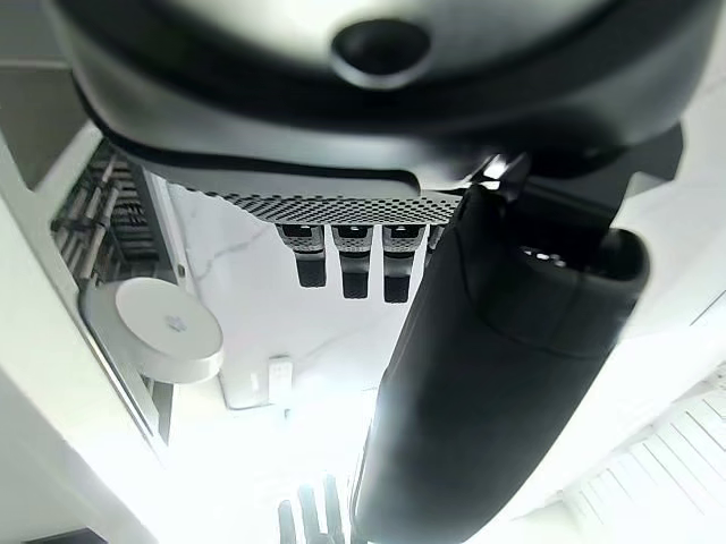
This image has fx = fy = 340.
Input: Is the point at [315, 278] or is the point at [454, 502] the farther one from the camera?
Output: point at [315, 278]
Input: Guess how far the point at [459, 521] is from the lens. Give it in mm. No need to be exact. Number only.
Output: 79
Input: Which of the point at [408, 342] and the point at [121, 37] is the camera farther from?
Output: point at [408, 342]
